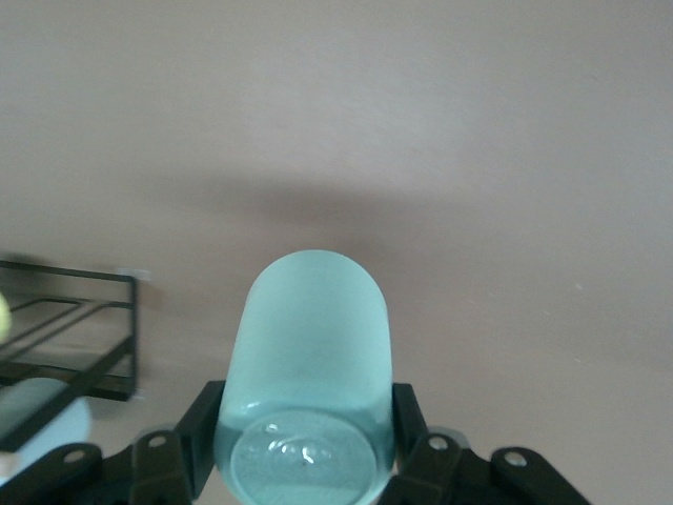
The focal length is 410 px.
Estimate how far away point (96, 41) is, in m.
0.343
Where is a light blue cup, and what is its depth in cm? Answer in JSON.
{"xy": [305, 430], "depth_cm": 11.8}
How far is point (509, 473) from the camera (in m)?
0.099
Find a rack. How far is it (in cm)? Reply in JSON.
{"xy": [74, 336], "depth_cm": 40.7}
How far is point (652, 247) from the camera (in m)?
0.384
